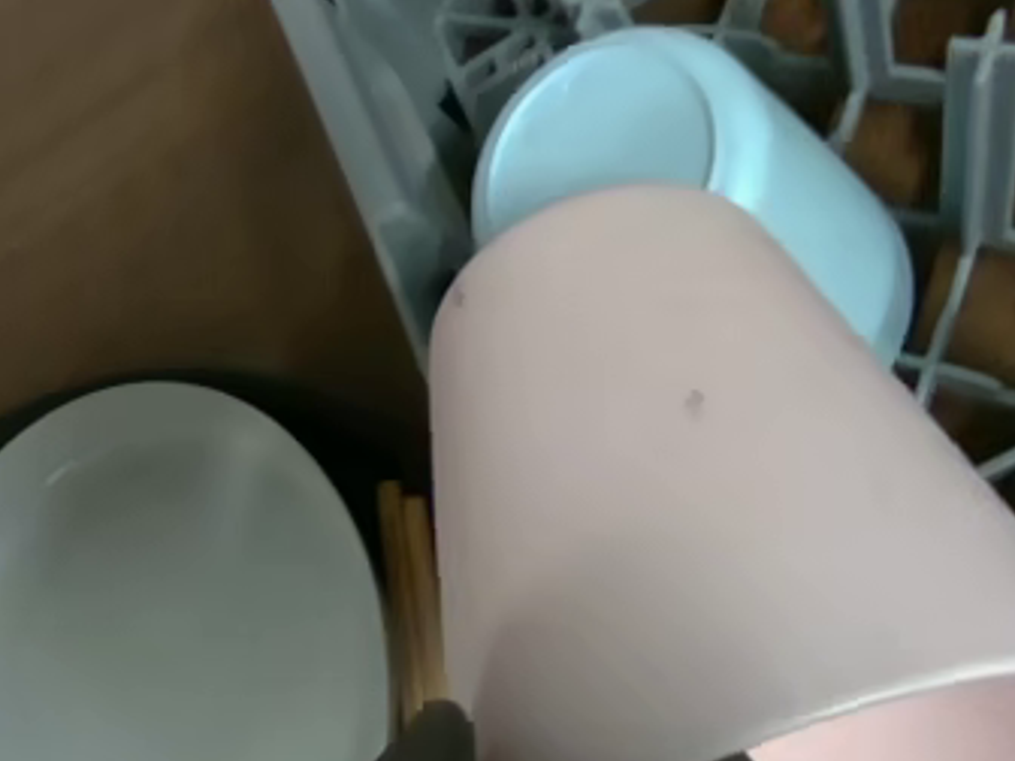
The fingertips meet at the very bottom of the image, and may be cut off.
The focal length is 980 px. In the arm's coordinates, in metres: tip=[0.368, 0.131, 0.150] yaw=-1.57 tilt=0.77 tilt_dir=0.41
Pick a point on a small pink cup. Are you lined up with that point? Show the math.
Small pink cup: pixel (720, 517)
Going straight down, the gripper lands at: (556, 752)
Error right in the picture ≈ 0.017 m
Error up in the picture ≈ 0.022 m
Picture right, in the arm's axes = (cos(yaw), sin(yaw)) = (cos(-1.57), sin(-1.57)) = (0.001, -1.000)
Picture up, in the arm's axes = (-sin(yaw), cos(yaw)) = (1.000, 0.001)
Move = error right · picture right + error up · picture up = 0.017 · (0.001, -1.000) + 0.022 · (1.000, 0.001) = (0.022, -0.017) m
Target = tip + move = (0.368, 0.131) + (0.022, -0.017) = (0.390, 0.114) m
Distance to move = √(0.022² + (-0.017)²) = 0.028 m
Lined up (within 0.02 m)? 0.028 ≥ 0.02, so no
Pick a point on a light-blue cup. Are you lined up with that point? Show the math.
Light-blue cup: pixel (657, 155)
Going straight down, the gripper lands at: (556, 752)
Error right in the picture ≈ -0.004 m
Error up in the picture ≈ 0.093 m
Picture right, in the arm's axes = (cos(yaw), sin(yaw)) = (cos(-1.57), sin(-1.57)) = (0.001, -1.000)
Picture up, in the arm's axes = (-sin(yaw), cos(yaw)) = (1.000, 0.001)
Move = error right · picture right + error up · picture up = -0.004 · (0.001, -1.000) + 0.093 · (1.000, 0.001) = (0.093, 0.004) m
Target = tip + move = (0.368, 0.131) + (0.093, 0.004) = (0.461, 0.135) m
Distance to move = √(0.093² + 0.004²) = 0.093 m
Lined up (within 0.02 m)? 0.093 ≥ 0.02, so no
